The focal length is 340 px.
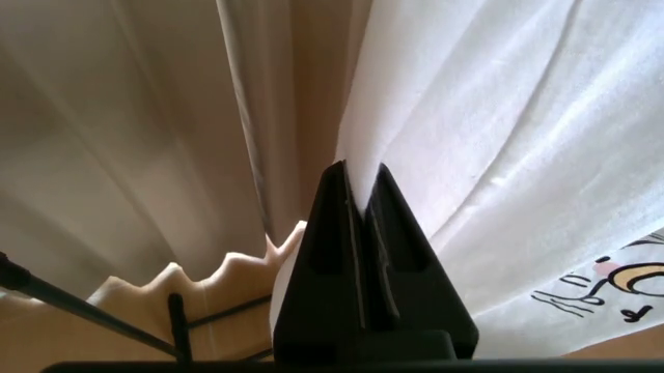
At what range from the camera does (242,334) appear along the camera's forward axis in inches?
41.42

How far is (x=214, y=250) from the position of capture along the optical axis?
103.5 centimetres

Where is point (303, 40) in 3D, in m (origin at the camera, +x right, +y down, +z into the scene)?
(-0.043, -0.245, 0.581)

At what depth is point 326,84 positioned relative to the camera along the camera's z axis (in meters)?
0.676

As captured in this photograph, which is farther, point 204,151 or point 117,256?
point 117,256

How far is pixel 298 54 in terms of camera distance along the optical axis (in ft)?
1.997

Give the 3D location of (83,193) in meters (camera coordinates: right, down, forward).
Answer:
(-0.475, 0.021, 0.649)

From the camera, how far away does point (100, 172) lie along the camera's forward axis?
62.2cm

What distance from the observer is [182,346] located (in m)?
1.006

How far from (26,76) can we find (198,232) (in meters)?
0.561

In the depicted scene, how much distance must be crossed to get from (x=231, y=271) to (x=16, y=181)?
70.2 cm

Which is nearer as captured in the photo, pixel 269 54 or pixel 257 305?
pixel 269 54

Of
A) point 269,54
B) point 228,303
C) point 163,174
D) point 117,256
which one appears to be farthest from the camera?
point 228,303

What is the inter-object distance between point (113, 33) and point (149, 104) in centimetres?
13.0

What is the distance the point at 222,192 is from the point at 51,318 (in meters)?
0.794

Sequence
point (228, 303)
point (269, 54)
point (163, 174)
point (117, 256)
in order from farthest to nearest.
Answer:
1. point (228, 303)
2. point (117, 256)
3. point (163, 174)
4. point (269, 54)

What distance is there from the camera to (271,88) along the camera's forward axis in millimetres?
622

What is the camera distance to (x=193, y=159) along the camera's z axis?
27.29 inches

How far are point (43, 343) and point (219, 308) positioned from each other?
535 mm

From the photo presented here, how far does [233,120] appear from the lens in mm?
647

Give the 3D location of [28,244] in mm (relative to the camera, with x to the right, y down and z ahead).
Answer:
(-635, 131, 706)

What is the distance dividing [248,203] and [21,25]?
0.582 meters
